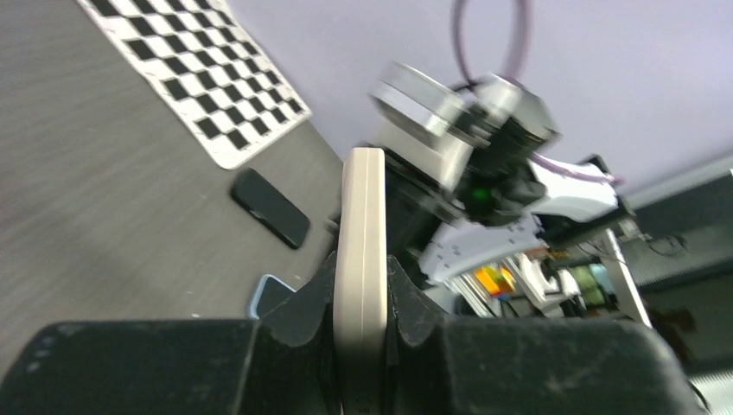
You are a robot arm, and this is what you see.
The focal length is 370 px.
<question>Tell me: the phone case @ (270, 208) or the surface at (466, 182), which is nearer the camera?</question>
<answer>The surface at (466, 182)</answer>
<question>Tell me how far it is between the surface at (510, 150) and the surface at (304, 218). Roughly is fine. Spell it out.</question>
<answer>Forty-seven centimetres</answer>
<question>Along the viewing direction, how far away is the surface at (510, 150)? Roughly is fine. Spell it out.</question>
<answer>Twenty-six centimetres</answer>
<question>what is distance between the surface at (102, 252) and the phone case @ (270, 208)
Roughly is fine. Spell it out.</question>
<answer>Twenty-five centimetres</answer>
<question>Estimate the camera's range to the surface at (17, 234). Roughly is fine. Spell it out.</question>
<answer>Thirty-six centimetres</answer>
